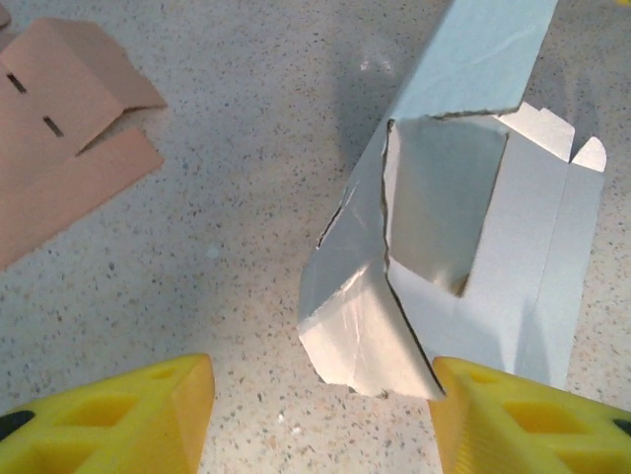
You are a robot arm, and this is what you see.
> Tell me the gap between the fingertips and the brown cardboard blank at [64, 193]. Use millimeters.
242
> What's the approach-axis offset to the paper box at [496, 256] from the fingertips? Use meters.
0.160
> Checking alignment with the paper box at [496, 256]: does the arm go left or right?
right
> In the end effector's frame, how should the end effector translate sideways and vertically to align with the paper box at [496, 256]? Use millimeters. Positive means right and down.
119, 57
